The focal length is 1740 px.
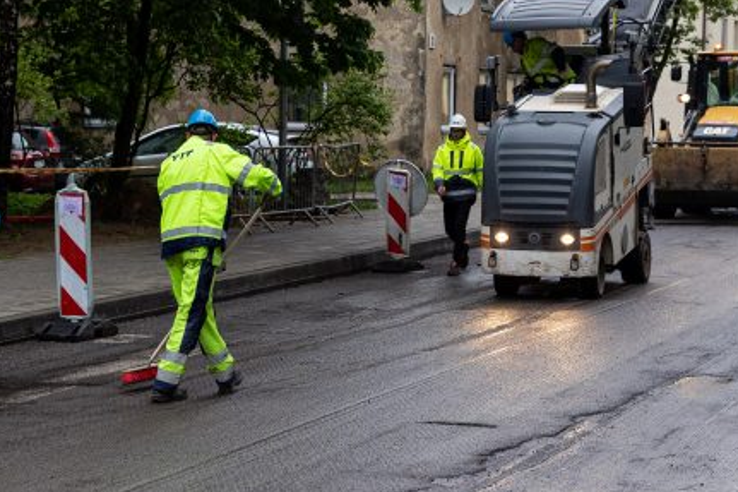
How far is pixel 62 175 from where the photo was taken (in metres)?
24.2

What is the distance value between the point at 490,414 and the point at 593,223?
670 cm

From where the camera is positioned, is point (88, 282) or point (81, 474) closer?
point (81, 474)

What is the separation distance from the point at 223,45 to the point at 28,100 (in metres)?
6.37

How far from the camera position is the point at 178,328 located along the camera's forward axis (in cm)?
1105

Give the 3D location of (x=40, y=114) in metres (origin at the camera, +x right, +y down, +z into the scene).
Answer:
(-5.99, -2.40, 31.46)

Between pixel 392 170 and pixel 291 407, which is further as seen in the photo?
pixel 392 170

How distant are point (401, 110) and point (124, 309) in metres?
24.9

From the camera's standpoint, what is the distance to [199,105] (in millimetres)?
42011

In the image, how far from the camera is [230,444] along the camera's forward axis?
31.4ft

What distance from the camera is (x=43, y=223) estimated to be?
75.6 feet

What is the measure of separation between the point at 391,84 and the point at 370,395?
29199mm

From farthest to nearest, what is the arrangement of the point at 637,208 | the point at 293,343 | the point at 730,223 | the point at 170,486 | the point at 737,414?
1. the point at 730,223
2. the point at 637,208
3. the point at 293,343
4. the point at 737,414
5. the point at 170,486

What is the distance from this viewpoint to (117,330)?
1475 cm

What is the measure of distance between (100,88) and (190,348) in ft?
45.8

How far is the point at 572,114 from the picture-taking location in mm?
17515

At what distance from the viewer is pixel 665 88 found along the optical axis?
210 feet

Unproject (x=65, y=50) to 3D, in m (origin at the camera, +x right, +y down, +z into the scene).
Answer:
(-4.26, -2.74, 24.23)

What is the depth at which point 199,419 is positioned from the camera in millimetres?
10430

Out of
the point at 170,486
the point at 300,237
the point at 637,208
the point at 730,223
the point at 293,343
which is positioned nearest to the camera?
the point at 170,486

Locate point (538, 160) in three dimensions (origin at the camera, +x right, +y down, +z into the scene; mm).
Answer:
(1660, -840, 17051)

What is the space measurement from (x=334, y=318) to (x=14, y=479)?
24.4 ft

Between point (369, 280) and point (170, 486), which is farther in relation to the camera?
point (369, 280)
